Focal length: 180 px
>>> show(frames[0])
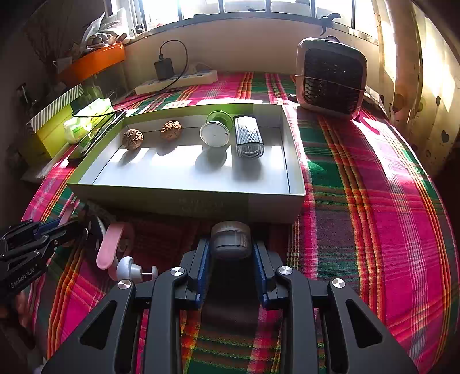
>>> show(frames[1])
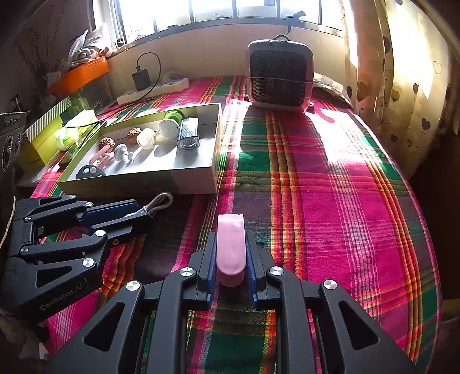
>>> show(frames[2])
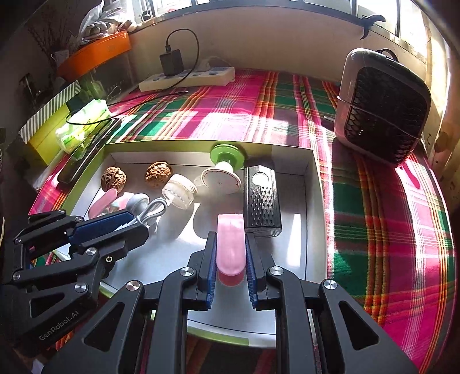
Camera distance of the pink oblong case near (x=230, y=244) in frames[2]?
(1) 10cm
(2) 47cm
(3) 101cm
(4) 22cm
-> (1)
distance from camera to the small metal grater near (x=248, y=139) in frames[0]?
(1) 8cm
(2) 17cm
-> (2)
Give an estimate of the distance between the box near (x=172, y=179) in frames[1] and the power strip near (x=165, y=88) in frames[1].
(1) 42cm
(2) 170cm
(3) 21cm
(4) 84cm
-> (1)
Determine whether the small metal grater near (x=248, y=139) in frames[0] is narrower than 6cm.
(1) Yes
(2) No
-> (1)
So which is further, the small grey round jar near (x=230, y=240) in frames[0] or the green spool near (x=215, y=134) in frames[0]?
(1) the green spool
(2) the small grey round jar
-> (1)
